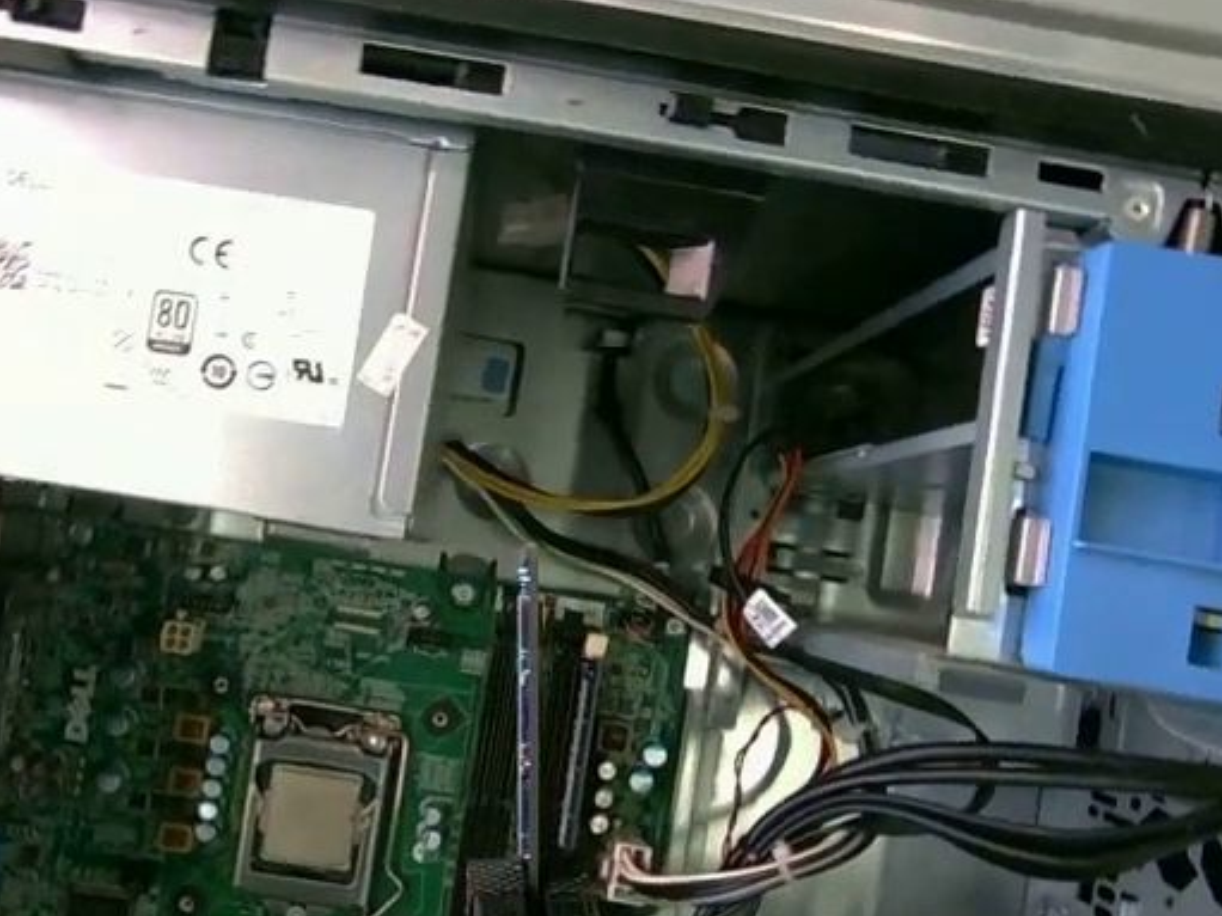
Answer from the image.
The width of the cpu socket is 47 millimeters.
Tip to tip, the cpu socket measures about 67 millimeters.
The distance from the cpu socket at (326,764) to the motherboard at (252,747) is 26 millimeters.
